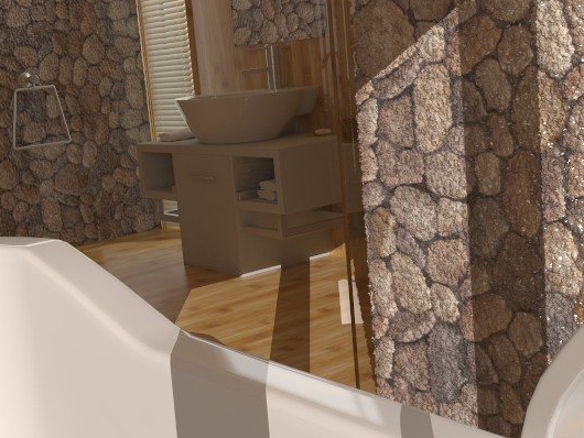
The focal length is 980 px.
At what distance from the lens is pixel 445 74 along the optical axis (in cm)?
215

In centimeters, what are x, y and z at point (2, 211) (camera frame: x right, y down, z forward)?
(-151, -4, 502)

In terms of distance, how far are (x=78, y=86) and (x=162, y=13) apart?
0.60 meters

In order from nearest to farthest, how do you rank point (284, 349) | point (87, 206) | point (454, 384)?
point (454, 384), point (284, 349), point (87, 206)

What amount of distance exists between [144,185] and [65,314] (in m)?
3.39

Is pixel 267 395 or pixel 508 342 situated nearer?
pixel 267 395

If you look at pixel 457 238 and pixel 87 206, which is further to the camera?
pixel 87 206

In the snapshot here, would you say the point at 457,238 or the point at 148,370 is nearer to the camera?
the point at 148,370

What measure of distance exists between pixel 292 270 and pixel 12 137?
168cm

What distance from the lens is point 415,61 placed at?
7.24 feet

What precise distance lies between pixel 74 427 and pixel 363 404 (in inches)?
24.1

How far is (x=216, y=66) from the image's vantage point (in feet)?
16.3

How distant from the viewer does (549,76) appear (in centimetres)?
194

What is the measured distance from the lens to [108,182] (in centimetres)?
540

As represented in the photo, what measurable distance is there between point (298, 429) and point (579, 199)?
110 cm

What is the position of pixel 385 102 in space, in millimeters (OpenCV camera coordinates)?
(214, -269, 2304)

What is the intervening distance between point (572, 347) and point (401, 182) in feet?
6.64

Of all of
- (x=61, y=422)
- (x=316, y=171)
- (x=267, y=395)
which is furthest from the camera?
(x=316, y=171)

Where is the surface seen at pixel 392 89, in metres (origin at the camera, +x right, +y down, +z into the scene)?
(0.23, -0.30, 2.28)

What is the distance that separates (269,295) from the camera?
3.89 meters

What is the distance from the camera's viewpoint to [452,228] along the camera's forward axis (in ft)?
7.24

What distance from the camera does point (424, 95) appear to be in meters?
2.20

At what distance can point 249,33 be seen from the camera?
4710mm
